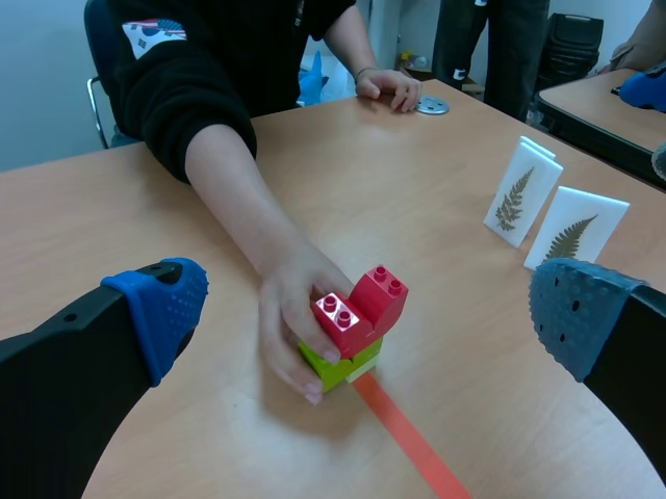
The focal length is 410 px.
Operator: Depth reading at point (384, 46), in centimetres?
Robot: Estimated at 202.0 cm.
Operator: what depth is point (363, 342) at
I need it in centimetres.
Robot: Roughly 30.0 cm from the viewpoint.
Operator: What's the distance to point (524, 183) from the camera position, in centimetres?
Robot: I'd say 46.9 cm.
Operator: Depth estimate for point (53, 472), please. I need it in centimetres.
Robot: That's 6.5 cm.
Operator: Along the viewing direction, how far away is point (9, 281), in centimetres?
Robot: Looks like 38.5 cm.
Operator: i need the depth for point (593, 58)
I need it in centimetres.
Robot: 205.5 cm.
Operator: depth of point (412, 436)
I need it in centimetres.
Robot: Roughly 31.6 cm from the viewpoint.
